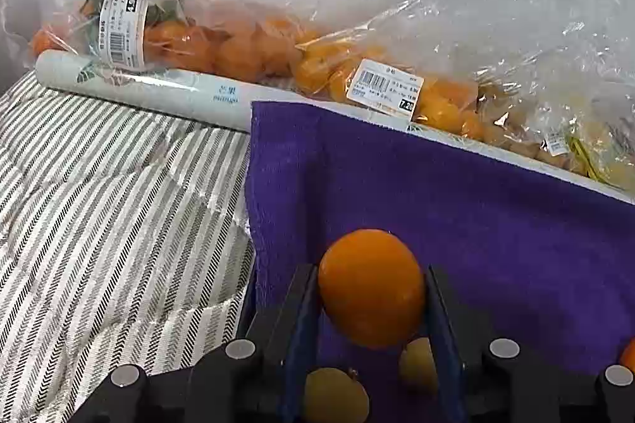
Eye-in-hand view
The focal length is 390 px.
The orange at (371,286) is roughly 2.9 centimetres across.
Between the green fruit at (336,403) and the purple towel at (572,269), the nearer to the camera turns out to be the green fruit.
The depth of the striped bedcover at (80,238) is 15.9 centimetres.
From where the picture was taken, the orange at (371,286) is about 10.2 centimetres away.
